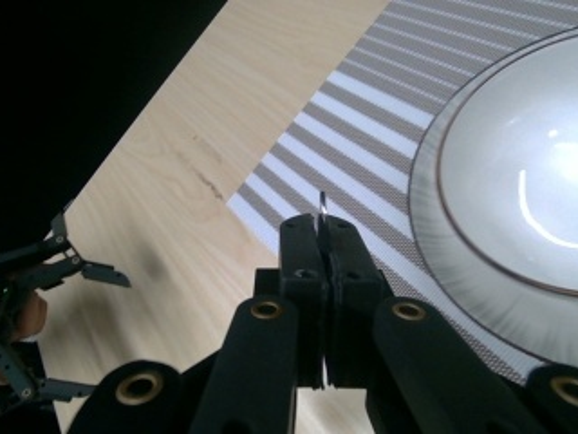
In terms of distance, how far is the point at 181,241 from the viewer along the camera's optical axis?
14.27 inches

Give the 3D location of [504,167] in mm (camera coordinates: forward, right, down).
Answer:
(204, 110, -25)

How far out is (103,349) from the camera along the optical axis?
0.364 metres

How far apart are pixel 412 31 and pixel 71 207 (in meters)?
0.429

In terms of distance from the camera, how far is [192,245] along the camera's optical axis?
0.353 m

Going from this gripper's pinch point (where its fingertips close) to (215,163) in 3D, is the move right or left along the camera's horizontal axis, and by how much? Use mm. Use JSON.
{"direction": "left", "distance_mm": 75}

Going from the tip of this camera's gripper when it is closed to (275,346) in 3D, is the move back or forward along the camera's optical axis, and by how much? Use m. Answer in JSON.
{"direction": "back", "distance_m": 0.050}

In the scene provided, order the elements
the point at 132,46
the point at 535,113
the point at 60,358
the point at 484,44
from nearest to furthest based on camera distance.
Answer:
the point at 535,113
the point at 484,44
the point at 60,358
the point at 132,46

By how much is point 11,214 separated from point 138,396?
1.964ft

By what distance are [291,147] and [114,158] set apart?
0.253 m

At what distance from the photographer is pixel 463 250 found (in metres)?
0.228

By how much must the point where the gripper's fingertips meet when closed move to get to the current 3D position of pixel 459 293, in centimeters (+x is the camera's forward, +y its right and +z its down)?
(9.4, 8.4, 3.1)

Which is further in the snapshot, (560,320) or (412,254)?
(412,254)

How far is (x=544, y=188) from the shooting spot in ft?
0.685

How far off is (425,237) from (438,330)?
0.167 metres

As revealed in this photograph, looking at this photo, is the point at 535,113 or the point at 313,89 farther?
the point at 313,89

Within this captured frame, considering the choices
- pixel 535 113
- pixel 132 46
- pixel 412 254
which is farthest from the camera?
pixel 132 46

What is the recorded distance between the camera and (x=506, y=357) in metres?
0.211

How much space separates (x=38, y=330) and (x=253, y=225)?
0.704 ft

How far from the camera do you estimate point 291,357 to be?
0.198 feet

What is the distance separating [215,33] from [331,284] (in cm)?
44.4

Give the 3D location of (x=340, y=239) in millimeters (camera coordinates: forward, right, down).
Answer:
(97, 13, 6)

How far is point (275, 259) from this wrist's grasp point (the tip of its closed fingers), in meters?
0.193

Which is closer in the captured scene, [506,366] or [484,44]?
[506,366]

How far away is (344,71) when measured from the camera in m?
0.335

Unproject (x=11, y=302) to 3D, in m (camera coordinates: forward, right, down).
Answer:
(0.291, -0.214, 0.066)

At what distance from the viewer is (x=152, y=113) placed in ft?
1.513
